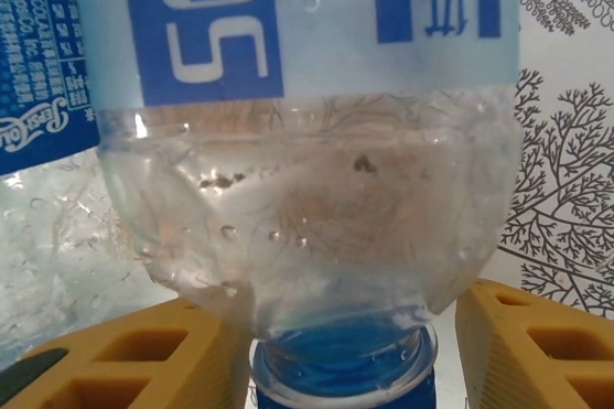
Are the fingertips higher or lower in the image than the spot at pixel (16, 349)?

Higher.

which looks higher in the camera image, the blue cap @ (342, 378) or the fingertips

The fingertips.

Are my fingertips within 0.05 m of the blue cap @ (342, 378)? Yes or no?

Yes.

